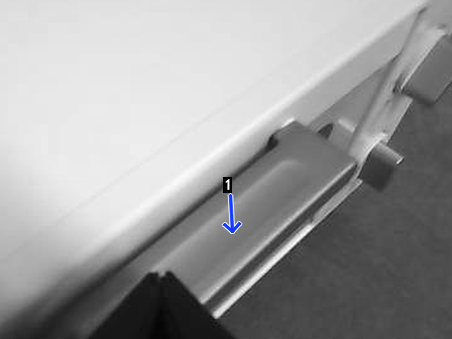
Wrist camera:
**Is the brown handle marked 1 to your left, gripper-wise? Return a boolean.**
False

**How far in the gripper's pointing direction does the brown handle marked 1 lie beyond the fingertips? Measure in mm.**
49mm.

